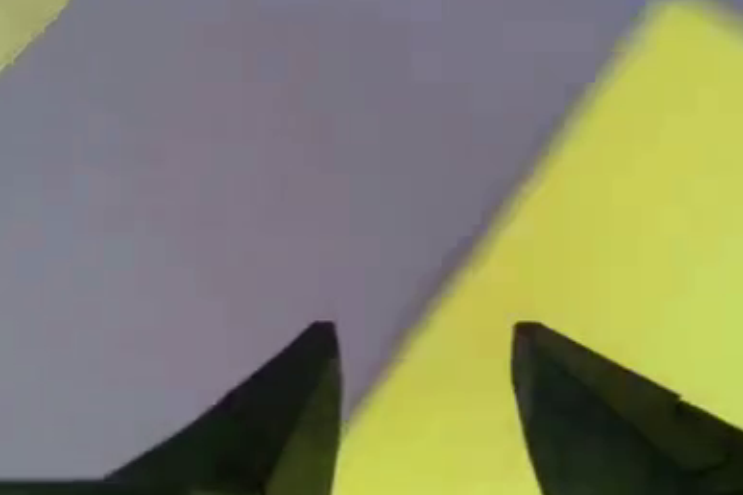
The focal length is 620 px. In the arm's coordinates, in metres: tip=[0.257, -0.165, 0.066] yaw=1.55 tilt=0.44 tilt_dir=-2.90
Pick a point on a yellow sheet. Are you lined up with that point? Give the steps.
Yellow sheet: at (732, 236)
Where the gripper would land: (448, 325)
Offset right in the image ~ 0.082 m
Offset up in the image ~ 0.027 m
Image right, in the arm's axes = (cos(yaw), sin(yaw)) = (cos(1.55), sin(1.55)) = (0.021, 1.000)
Image up, in the arm's axes = (-sin(yaw), cos(yaw)) = (-1.000, 0.021)
Move = offset right * image right + offset up * image up = 0.082 * (0.021, 1.000) + 0.027 * (-1.000, 0.021) = (-0.025, 0.083) m
Target = tip + move = (0.257, -0.165) + (-0.025, 0.083) = (0.232, -0.082) m
Length of the move = sqrt((-0.025)**2 + 0.083**2) = 0.087 m
Lined up (within 0.02 m)? 0.087 >= 0.02, so no
